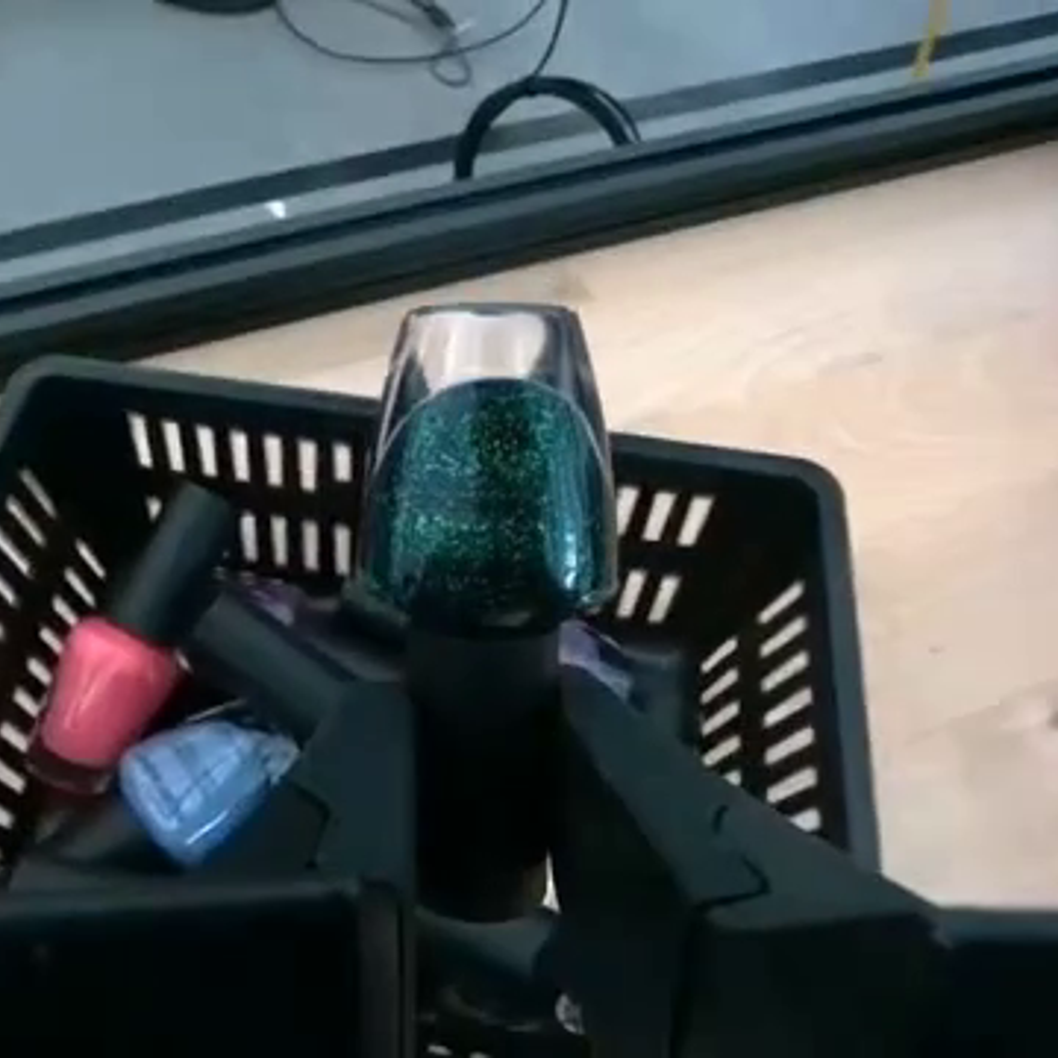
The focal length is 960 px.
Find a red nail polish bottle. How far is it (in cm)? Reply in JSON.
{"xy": [116, 674], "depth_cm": 17.4}
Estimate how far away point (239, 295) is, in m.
0.253
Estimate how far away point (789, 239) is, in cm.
28.7
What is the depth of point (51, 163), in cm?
162.9
